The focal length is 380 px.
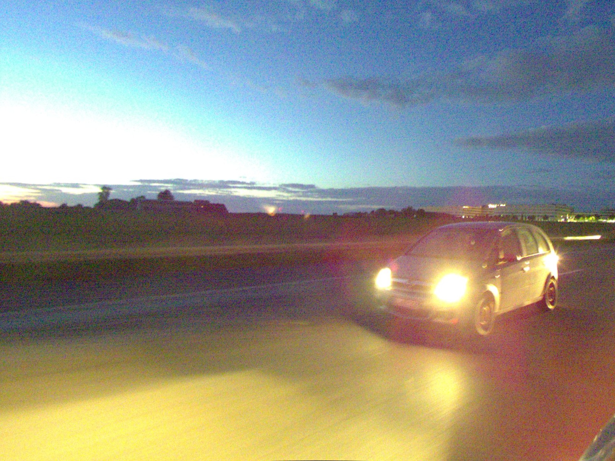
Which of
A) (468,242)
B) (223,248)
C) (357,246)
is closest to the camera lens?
(468,242)

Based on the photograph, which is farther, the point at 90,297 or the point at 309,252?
the point at 309,252

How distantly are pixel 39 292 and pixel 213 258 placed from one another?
576 centimetres

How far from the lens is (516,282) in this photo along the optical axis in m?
5.77

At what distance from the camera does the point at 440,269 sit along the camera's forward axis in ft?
18.4

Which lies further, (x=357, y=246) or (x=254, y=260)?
(x=357, y=246)

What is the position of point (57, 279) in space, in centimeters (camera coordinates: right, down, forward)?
(-685, 129, 1074)

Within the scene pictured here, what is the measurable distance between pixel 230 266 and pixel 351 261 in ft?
17.5

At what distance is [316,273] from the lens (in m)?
12.4

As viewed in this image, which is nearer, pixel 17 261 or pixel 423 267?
pixel 423 267

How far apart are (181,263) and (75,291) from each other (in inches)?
163

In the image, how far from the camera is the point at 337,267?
563 inches

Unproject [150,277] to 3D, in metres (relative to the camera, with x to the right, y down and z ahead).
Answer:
(-4.61, 1.32, 11.38)

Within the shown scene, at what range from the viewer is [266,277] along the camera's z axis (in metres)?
11.3

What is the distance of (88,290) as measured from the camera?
9047 millimetres

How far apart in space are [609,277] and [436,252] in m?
8.28

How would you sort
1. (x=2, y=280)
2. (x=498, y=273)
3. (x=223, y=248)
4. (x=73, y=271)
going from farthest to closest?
(x=223, y=248)
(x=73, y=271)
(x=2, y=280)
(x=498, y=273)

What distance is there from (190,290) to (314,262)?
728 centimetres

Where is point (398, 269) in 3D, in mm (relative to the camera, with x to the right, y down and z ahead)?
(1492, 620, 6230)

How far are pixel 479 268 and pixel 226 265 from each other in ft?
33.1

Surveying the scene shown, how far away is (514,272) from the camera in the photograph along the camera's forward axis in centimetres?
576

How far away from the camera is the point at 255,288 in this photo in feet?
30.9

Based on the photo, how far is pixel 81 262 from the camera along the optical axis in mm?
11399
